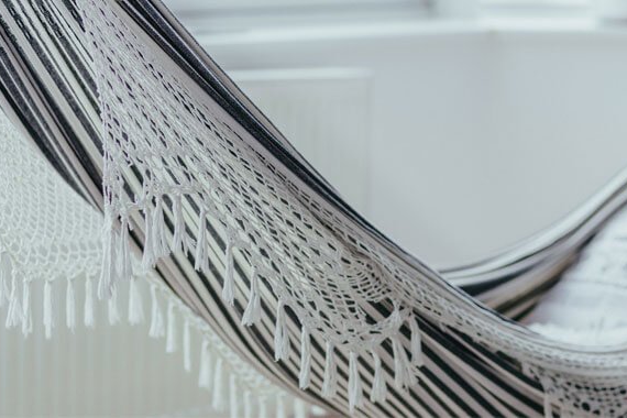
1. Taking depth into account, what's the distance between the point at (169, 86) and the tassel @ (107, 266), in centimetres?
Somewhere around 23.7 cm.
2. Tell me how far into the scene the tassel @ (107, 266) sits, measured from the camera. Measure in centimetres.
Its depth is about 237.2 cm.
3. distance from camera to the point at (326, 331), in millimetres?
Somewhere near 2557 mm.
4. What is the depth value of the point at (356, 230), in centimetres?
Approximately 253.2 cm.
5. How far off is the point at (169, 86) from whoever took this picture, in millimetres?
Roughly 2365 mm from the viewpoint.
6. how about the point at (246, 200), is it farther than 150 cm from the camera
Yes.
